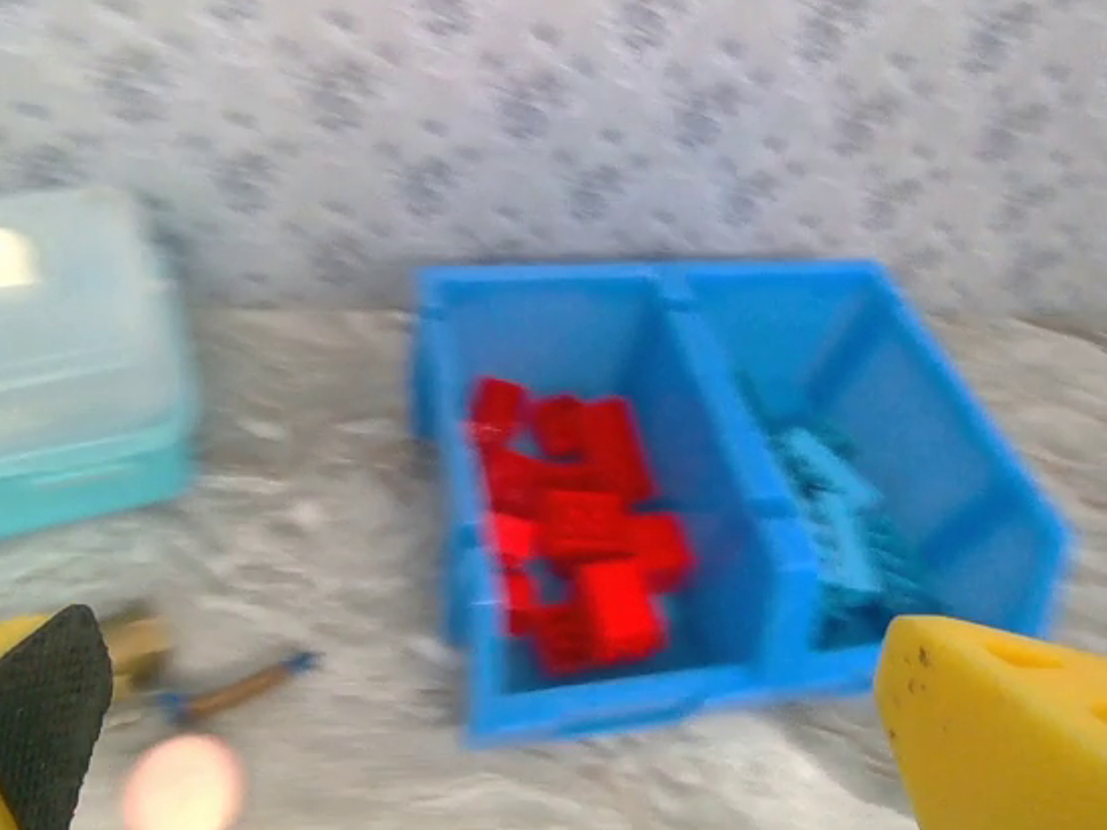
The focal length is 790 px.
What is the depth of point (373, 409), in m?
0.522
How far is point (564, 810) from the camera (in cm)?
38.0
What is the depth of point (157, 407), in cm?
40.5
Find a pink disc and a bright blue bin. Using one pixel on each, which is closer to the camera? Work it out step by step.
Pink disc: pixel (184, 794), depth ≈ 34.6 cm
Bright blue bin: pixel (822, 337), depth ≈ 54.2 cm
Compare the depths: 34.6 < 54.2
Closer: pink disc
